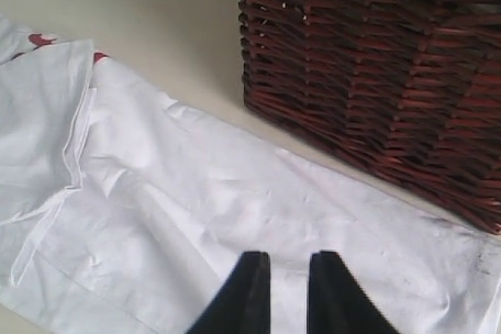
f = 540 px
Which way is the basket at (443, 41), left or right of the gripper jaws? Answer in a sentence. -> Relative to my fingers, the basket at (443, 41) is on my right.
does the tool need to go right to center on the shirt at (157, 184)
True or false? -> False.
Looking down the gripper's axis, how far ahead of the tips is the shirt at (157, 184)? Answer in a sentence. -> Depth-wise, along the approach, the shirt at (157, 184) lies in front of the fingers by 327 mm.
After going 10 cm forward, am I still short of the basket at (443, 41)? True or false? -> True.
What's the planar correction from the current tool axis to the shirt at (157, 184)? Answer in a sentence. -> The sideways and vertical offset from the gripper's axis to the shirt at (157, 184) is 110 mm left and 126 mm down.
